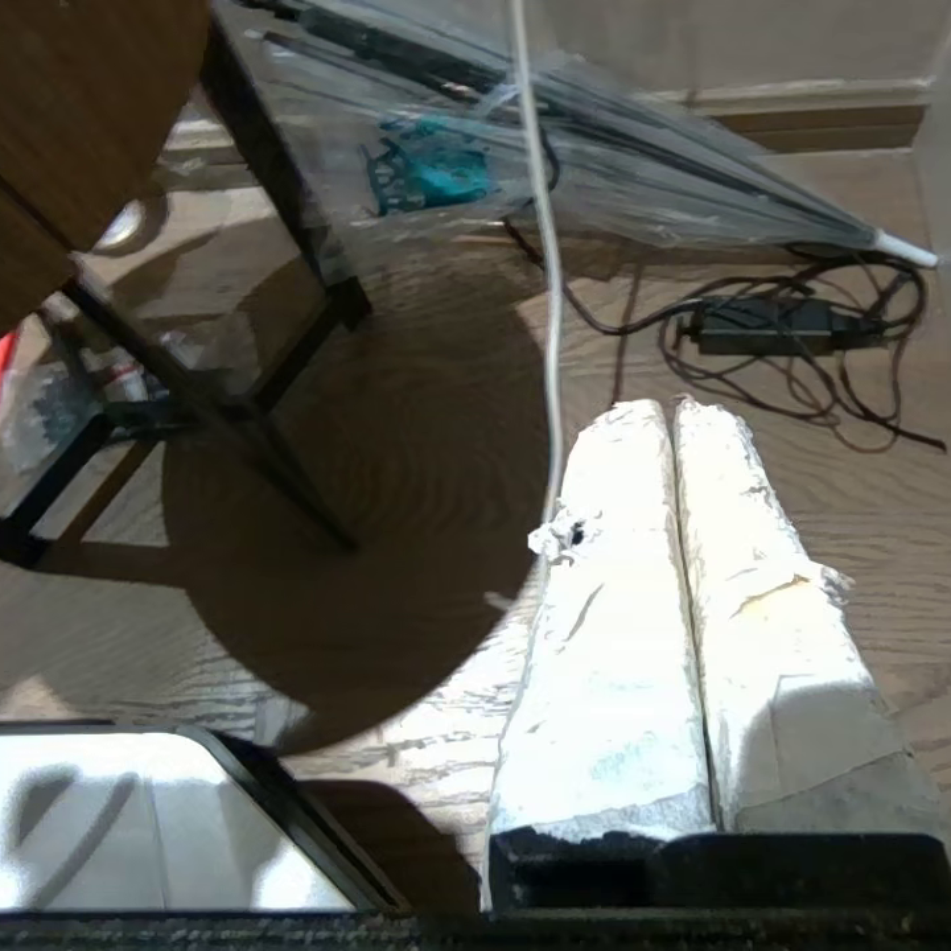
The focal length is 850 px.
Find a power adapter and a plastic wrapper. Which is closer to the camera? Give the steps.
Power adapter: at (740, 325), depth ≈ 77.4 cm
Plastic wrapper: at (394, 81), depth ≈ 64.8 cm
Compare the depths: 64.8 < 77.4
Answer: plastic wrapper
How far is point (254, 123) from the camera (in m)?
0.57
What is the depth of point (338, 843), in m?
0.47
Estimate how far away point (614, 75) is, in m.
0.68
